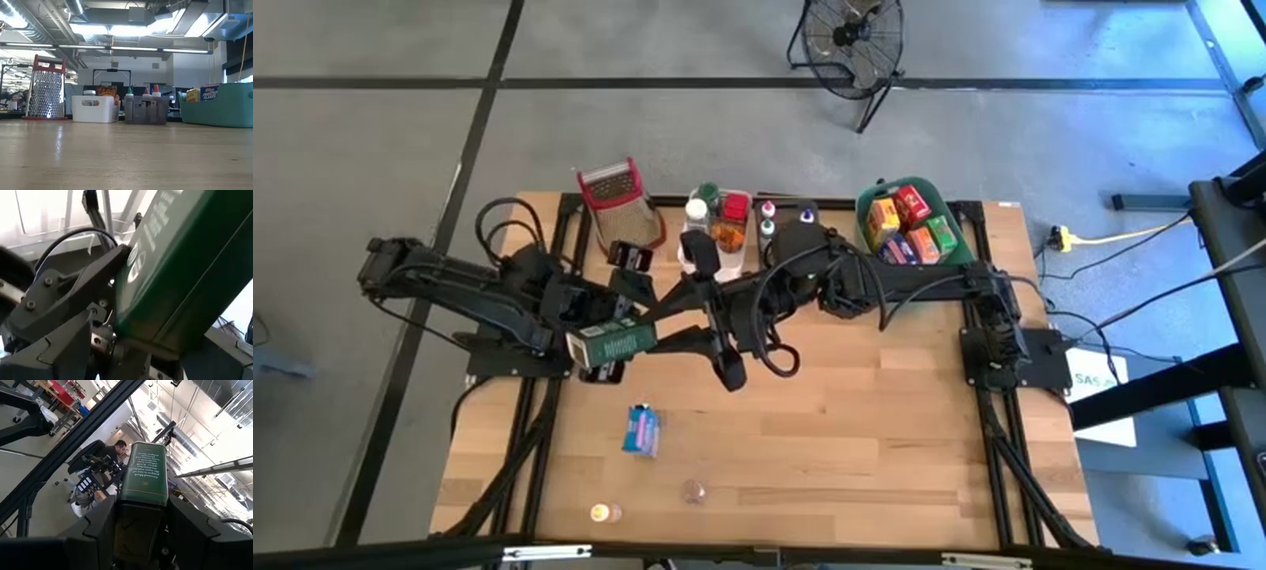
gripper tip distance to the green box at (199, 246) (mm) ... 59
